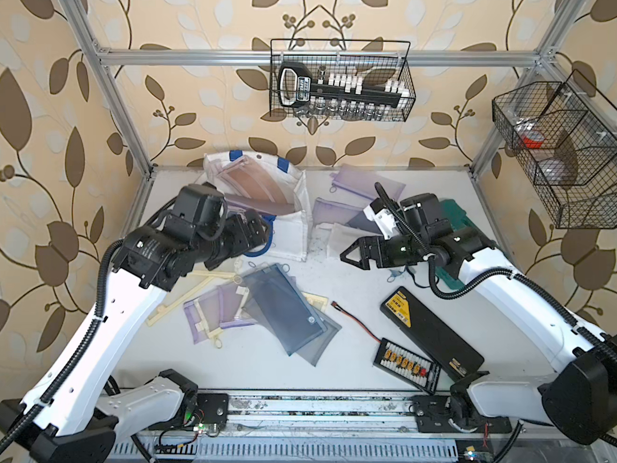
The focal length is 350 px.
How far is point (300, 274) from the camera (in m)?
0.979
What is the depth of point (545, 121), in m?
0.888
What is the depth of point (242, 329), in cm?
88.1
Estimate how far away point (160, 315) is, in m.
0.899
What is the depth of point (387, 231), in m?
0.720
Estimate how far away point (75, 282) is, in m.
0.884
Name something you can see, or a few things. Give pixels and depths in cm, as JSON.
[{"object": "pink mesh pouch", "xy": [243, 170], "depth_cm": 96.6}, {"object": "black charger board", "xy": [422, 372], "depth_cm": 79.5}, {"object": "aluminium frame", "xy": [541, 68], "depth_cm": 92.8}, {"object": "purple mesh pouch", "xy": [324, 210], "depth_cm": 113.5}]
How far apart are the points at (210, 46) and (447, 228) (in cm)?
75.1
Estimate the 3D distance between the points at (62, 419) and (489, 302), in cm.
57.4
